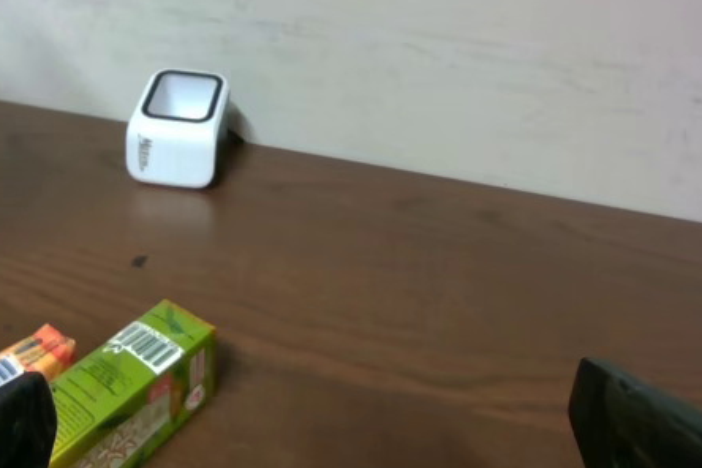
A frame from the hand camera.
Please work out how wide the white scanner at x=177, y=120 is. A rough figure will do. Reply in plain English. The real-world width of the white scanner at x=177, y=120 is close to 4 inches.
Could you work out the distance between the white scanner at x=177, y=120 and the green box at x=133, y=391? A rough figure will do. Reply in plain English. A string stretched from the white scanner at x=177, y=120 to the green box at x=133, y=391 would measure 12 inches.
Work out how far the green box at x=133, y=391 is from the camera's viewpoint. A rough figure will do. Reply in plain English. The green box at x=133, y=391 lies at roughly 9 inches from the camera.
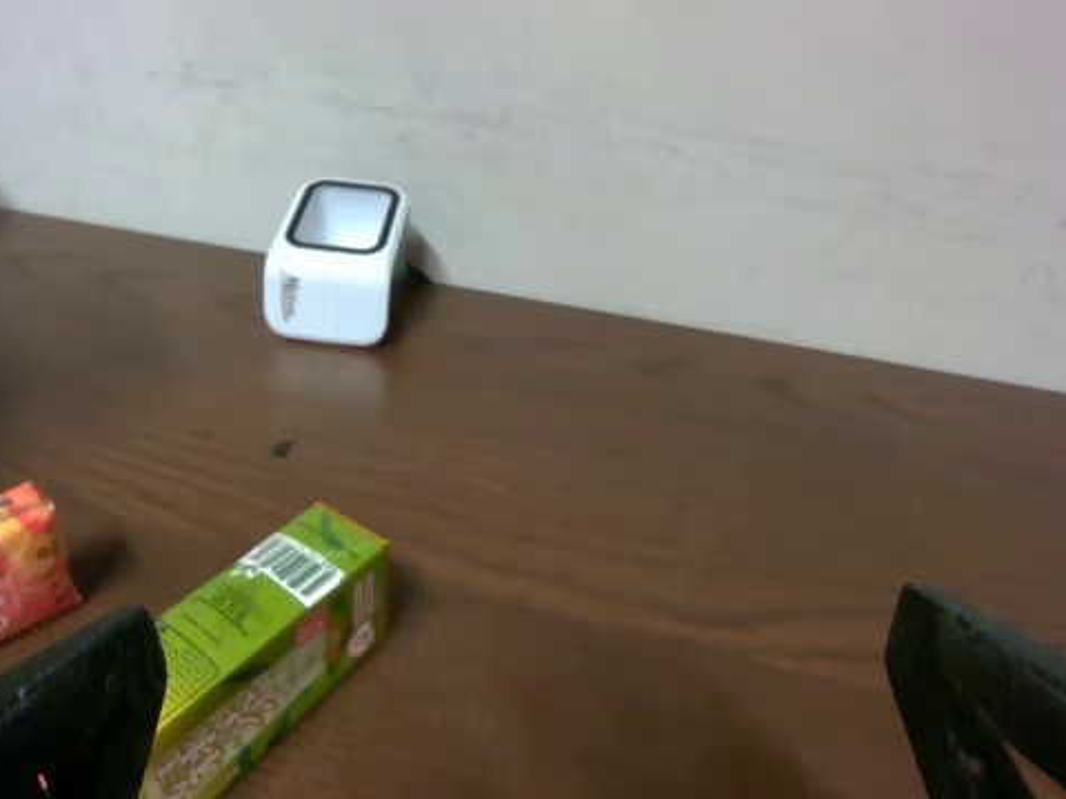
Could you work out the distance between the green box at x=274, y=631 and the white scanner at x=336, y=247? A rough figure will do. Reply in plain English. A string stretched from the green box at x=274, y=631 to the white scanner at x=336, y=247 would measure 13 inches.
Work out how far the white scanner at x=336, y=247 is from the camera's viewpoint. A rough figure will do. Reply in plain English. The white scanner at x=336, y=247 lies at roughly 19 inches from the camera.
